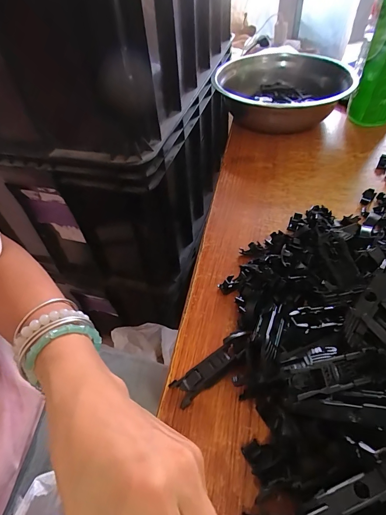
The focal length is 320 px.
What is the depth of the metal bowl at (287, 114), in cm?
48.7
